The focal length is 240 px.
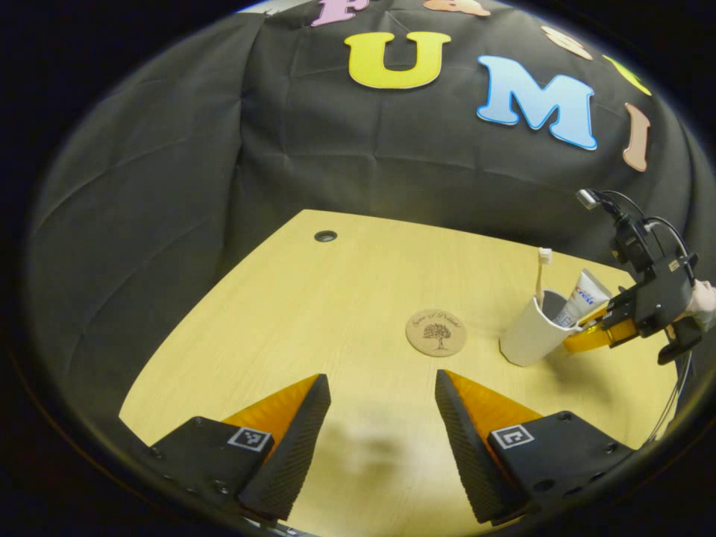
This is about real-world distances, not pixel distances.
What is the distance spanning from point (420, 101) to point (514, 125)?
27.3 cm

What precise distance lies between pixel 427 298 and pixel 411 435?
28.0 centimetres

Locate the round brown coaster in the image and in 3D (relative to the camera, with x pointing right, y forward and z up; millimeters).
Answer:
(435,333), at (126, 362, -120)

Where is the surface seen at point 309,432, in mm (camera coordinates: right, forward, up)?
(-27, 89, -90)

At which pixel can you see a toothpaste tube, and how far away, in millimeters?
(579, 298), 190 millimeters

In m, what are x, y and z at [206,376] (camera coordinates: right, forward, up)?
(-0.239, 0.278, -0.184)

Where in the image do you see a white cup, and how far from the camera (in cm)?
(529, 339), 25.6 cm

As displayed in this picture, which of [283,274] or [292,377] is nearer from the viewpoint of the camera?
[292,377]

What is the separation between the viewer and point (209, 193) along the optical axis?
2.574ft

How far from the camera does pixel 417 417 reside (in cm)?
24.4

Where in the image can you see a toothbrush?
(544,256)

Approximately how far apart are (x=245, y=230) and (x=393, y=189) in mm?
722

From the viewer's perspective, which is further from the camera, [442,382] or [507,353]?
[507,353]

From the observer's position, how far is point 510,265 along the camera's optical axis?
0.516 m

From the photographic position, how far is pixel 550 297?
0.267 metres

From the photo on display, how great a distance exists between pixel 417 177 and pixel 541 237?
46.6 cm

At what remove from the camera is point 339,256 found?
1.782 ft

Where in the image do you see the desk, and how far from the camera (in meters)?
[322, 313], 0.401 meters

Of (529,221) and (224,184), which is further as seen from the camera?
(224,184)

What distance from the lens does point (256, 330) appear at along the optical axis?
364mm

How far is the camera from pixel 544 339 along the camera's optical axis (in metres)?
0.233

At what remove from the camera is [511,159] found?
1.648 ft
